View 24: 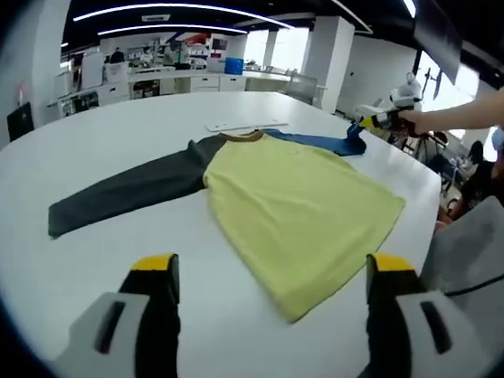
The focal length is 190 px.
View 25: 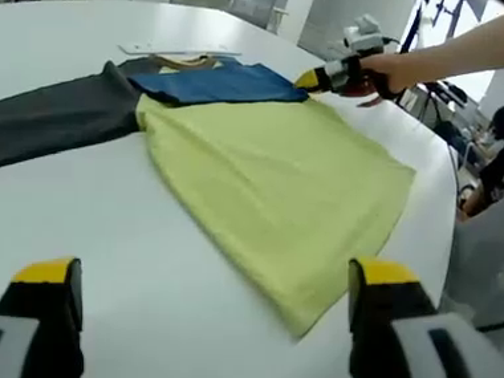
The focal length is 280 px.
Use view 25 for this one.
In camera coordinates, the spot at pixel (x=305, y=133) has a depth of 0.39 m.
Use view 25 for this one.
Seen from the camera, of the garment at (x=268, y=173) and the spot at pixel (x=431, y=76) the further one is the spot at pixel (x=431, y=76).
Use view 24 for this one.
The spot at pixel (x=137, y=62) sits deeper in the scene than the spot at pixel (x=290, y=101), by 2.83 m.
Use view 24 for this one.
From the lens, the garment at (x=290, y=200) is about 0.31 m away.
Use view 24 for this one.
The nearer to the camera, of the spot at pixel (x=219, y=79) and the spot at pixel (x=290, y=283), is the spot at pixel (x=290, y=283).
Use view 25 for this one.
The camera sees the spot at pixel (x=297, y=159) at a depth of 0.33 m.
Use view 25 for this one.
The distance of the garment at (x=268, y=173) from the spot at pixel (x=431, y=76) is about 0.35 m.
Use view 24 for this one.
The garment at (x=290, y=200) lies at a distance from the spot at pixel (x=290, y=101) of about 0.90 m.
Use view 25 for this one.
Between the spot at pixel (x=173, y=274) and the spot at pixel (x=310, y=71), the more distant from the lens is the spot at pixel (x=310, y=71).
